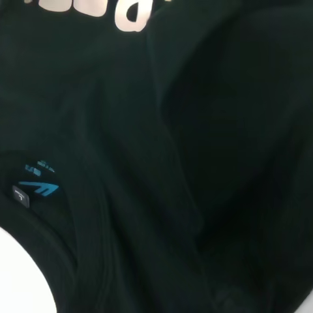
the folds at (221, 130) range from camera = 213 mm
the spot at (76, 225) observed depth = 273 mm
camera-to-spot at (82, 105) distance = 295 mm
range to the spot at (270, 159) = 216 mm
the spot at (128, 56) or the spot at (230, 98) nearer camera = the spot at (230, 98)
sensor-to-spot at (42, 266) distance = 284 mm
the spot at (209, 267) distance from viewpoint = 221 mm
